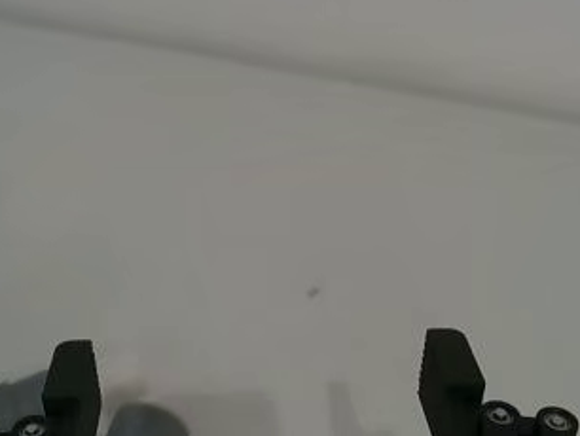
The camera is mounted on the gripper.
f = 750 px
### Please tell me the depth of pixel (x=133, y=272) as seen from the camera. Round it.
39 centimeters.

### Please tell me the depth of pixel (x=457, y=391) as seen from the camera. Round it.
16 centimeters.

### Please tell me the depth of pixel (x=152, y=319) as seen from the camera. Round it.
36 centimeters.

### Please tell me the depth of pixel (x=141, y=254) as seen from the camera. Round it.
40 centimeters.

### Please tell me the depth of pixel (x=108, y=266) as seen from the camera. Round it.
39 centimeters.

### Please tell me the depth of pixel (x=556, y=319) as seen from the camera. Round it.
38 centimeters.

